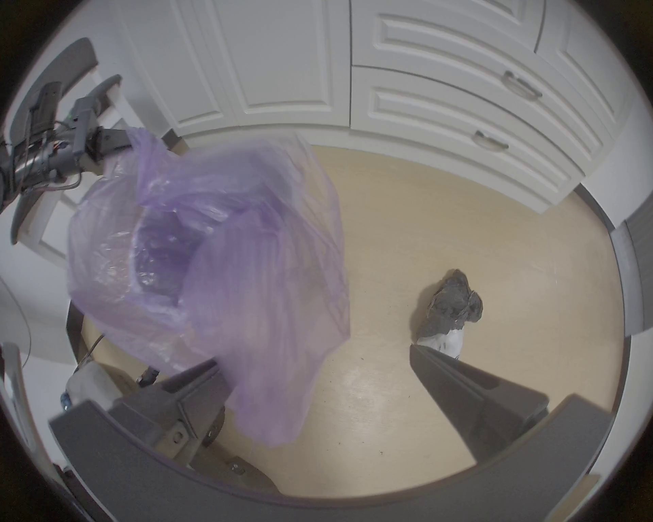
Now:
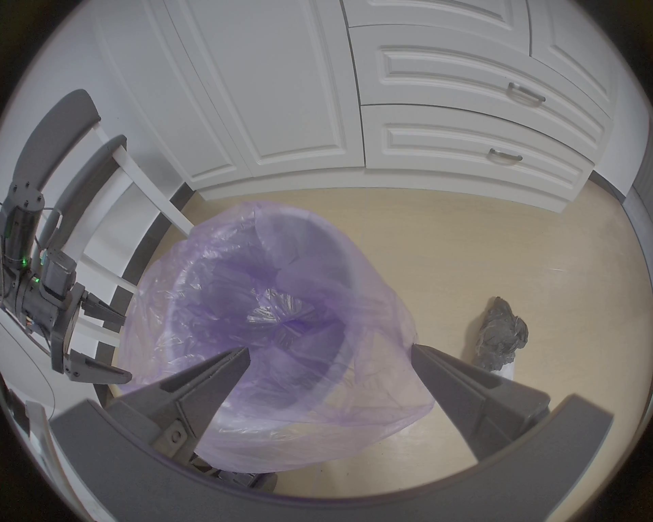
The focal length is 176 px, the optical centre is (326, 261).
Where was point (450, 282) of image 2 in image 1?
[412, 246]
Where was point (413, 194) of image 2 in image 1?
[394, 162]
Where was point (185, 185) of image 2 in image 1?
[171, 131]
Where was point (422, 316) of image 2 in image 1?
[378, 272]
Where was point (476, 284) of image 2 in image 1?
[437, 254]
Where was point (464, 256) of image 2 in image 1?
[431, 226]
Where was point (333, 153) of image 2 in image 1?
[319, 109]
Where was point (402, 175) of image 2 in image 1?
[385, 141]
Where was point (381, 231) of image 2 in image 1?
[354, 190]
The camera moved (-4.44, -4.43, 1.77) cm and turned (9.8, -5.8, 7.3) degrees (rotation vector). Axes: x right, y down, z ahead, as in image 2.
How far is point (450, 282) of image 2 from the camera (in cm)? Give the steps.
In image 1: (412, 246)
Lens distortion: too large to triangulate
Depth by eye ≈ 34.4 cm
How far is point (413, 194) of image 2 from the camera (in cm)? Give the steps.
In image 1: (394, 162)
Lens distortion: too large to triangulate
Depth by eye ≈ 50.0 cm
